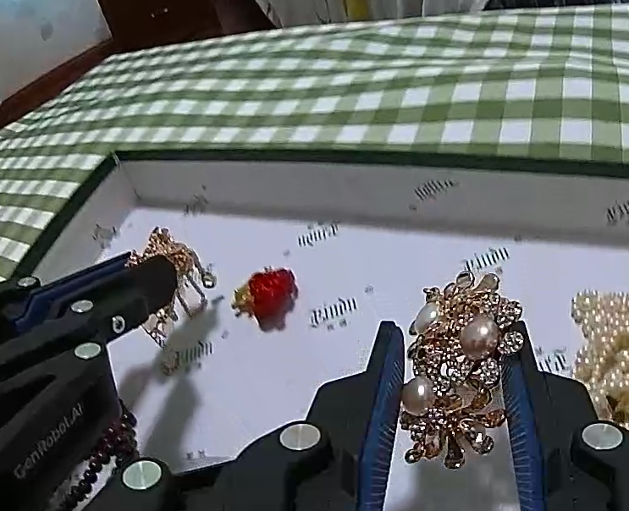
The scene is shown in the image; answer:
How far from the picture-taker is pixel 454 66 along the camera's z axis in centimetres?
28.4

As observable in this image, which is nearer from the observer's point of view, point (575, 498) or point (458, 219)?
point (575, 498)

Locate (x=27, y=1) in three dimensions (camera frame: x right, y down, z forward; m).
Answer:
(-1.437, -1.096, 1.976)

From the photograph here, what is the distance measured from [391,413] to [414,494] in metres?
0.060

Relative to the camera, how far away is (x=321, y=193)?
21.9 cm

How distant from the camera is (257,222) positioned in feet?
0.794

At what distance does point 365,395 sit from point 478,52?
293 millimetres

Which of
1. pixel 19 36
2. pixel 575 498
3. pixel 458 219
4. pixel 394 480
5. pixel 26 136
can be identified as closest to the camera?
pixel 575 498

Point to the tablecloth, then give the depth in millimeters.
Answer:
(621, 87), 214 millimeters

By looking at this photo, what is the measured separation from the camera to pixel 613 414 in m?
0.123

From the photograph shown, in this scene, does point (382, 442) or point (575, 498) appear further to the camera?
point (382, 442)

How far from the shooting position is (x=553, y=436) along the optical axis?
0.076m

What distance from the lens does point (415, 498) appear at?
13.8 cm

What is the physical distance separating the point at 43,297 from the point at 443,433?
12.8 centimetres

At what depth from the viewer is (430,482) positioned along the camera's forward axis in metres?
0.140

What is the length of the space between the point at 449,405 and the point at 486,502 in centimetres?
4.1

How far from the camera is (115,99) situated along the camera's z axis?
0.418 metres

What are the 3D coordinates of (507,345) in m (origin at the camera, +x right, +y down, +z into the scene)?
(0.043, 0.021, 0.111)
